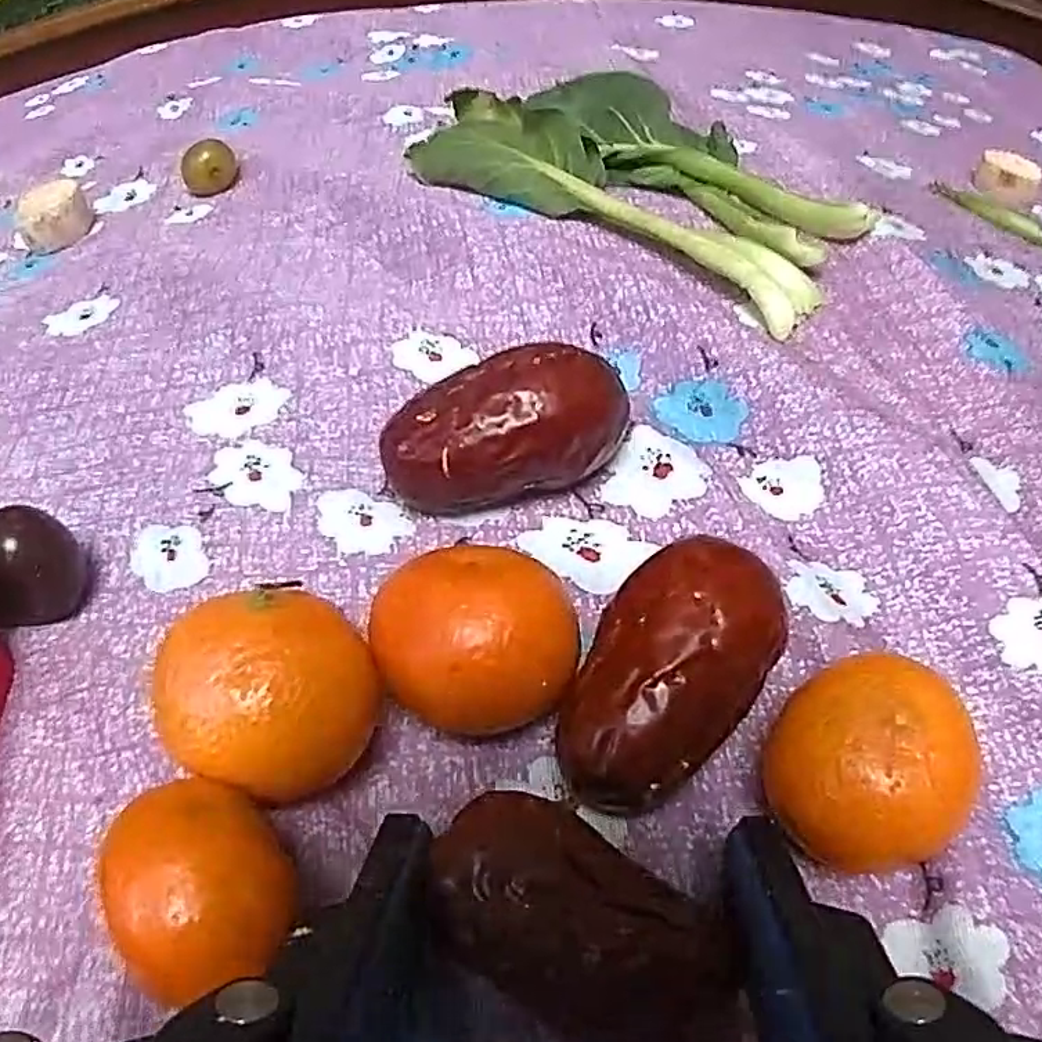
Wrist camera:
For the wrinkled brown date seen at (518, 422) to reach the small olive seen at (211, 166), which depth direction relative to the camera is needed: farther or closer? farther
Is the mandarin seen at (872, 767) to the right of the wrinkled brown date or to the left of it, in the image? right
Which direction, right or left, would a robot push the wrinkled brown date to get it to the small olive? left
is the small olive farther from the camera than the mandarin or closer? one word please farther
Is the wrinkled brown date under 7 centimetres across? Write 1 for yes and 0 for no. 1
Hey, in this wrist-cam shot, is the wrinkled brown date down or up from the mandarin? up
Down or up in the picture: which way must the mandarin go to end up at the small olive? up
